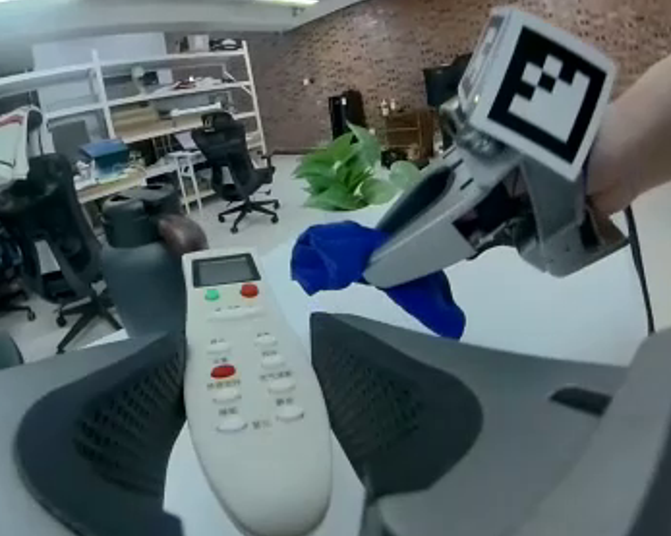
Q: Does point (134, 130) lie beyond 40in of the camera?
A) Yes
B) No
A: A
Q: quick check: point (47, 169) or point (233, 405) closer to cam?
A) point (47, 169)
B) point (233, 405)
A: B
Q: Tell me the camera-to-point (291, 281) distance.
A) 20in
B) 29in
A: A
